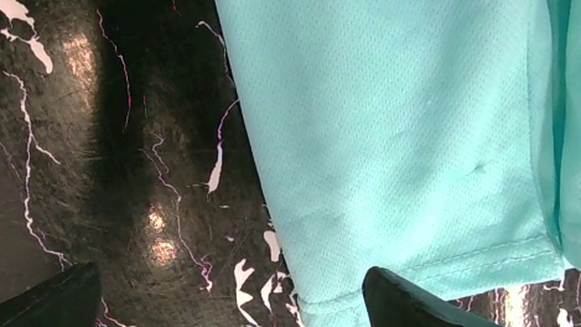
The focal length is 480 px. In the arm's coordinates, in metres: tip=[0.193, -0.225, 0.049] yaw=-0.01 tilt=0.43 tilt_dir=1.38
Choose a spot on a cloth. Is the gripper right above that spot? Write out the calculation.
Cloth: at (432, 66)
Where the gripper would land: (225, 222)
Offset right in the picture ≈ 0.066 m
Offset up in the picture ≈ 0.060 m
Picture right, in the arm's axes = (cos(yaw), sin(yaw)) = (cos(-0.01), sin(-0.01)) = (1.000, -0.010)
Picture up, in the arm's axes = (-sin(yaw), cos(yaw)) = (0.010, 1.000)
Move = offset right * picture right + offset up * picture up = 0.066 * (1.000, -0.010) + 0.060 * (0.010, 1.000) = (0.067, 0.059) m
Target = tip + move = (0.193, -0.225) + (0.067, 0.059) = (0.260, -0.166) m
Length of the move = sqrt(0.067^2 + 0.059^2) = 0.089 m
Lined up (within 0.02 m)? 0.089 >= 0.02, so no
